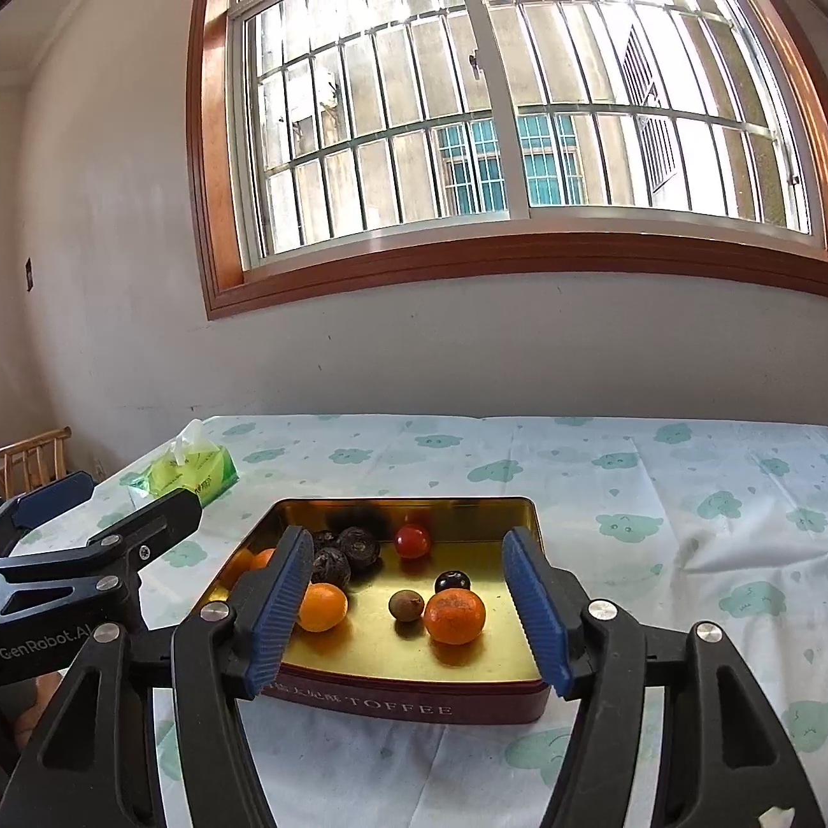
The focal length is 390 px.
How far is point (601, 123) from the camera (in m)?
0.586
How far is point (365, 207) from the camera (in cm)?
87.6
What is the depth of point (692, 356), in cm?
54.0
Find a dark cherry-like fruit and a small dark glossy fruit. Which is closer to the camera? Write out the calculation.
Dark cherry-like fruit: pixel (357, 544), depth: about 32.8 cm
Small dark glossy fruit: pixel (449, 579), depth: about 28.0 cm
Comparison: 28.0 < 32.8
Closer to the camera: small dark glossy fruit
